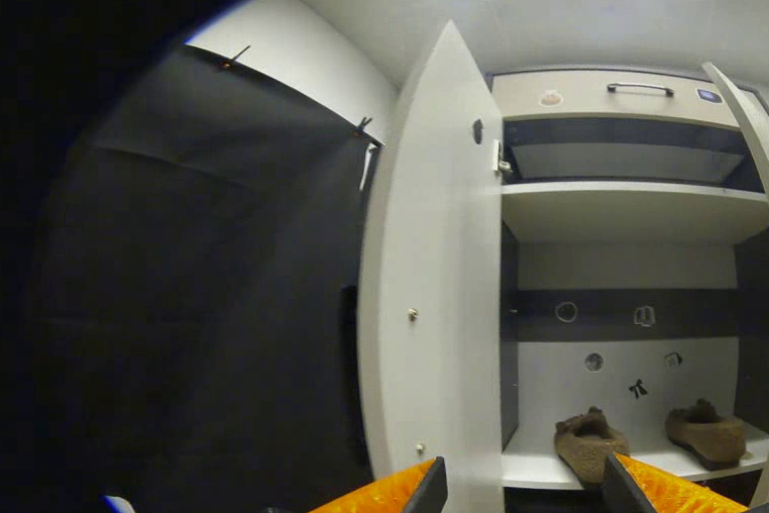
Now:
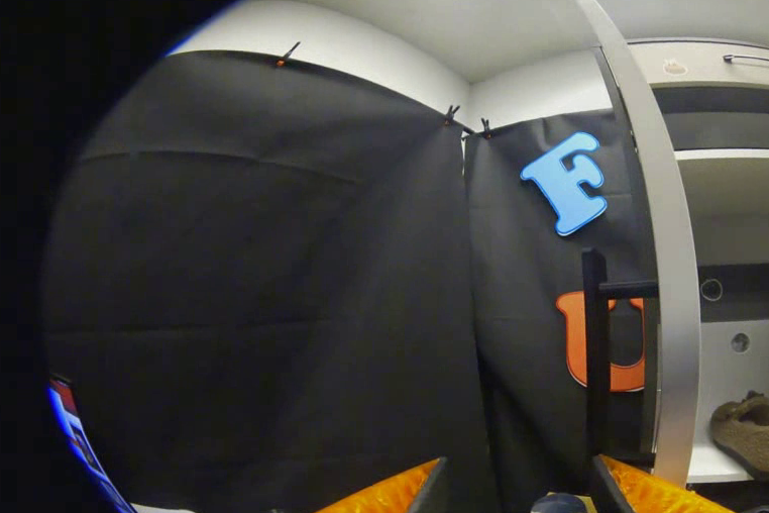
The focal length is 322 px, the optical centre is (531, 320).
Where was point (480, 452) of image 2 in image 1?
[355, 457]
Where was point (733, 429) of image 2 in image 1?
[566, 442]
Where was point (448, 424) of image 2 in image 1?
[322, 427]
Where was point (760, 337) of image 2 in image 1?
[614, 358]
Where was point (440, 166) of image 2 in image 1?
[341, 177]
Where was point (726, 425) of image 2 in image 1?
[562, 438]
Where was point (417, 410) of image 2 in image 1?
[293, 412]
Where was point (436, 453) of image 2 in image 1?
[312, 455]
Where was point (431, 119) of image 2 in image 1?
[341, 130]
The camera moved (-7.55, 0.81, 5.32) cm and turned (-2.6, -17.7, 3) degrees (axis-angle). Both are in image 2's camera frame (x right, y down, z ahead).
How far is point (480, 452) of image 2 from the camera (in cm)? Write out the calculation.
Same point in image 1: (355, 457)
Lens distortion: too large to triangulate
Depth by eye ≈ 74.0 cm
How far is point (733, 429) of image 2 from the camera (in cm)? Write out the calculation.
Same point in image 1: (566, 442)
Lens distortion: too large to triangulate
Depth by eye ≈ 34.4 cm
